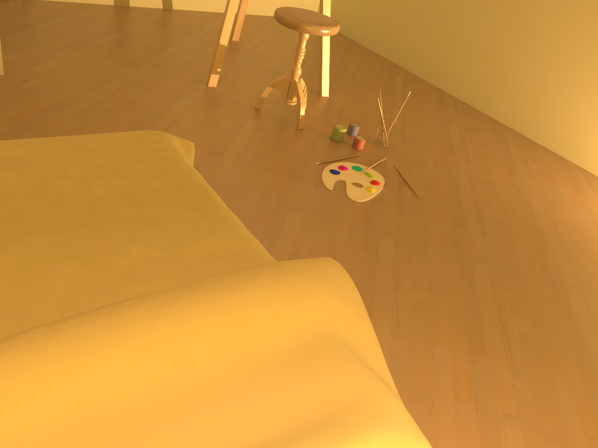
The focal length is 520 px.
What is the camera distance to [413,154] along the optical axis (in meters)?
2.90

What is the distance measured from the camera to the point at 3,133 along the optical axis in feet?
7.06

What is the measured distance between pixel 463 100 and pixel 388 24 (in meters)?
1.03

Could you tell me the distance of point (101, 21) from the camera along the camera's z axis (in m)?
3.64

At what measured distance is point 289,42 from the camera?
4243mm

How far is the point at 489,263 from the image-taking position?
2143 mm

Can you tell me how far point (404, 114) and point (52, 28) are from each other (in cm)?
234

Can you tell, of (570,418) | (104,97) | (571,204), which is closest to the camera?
(570,418)

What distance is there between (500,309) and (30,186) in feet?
5.20

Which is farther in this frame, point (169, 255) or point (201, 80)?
point (201, 80)

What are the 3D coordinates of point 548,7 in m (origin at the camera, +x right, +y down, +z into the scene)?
(1.60, -1.39, 3.32)

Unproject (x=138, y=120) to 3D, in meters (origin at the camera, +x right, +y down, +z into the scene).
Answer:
(-0.78, -0.50, 2.52)

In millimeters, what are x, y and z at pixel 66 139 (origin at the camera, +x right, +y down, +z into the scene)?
(-626, -229, 1394)

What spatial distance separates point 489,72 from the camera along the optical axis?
373 cm

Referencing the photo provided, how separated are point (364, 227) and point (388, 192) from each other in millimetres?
376

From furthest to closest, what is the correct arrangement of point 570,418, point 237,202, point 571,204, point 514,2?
point 514,2 → point 571,204 → point 237,202 → point 570,418

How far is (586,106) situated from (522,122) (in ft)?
1.42

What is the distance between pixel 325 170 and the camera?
250cm

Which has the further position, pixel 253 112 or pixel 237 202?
pixel 253 112

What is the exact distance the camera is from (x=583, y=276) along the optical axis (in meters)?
2.22

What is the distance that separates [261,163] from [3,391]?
1805 millimetres

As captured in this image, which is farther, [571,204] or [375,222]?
[571,204]

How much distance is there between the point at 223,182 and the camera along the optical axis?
7.27ft
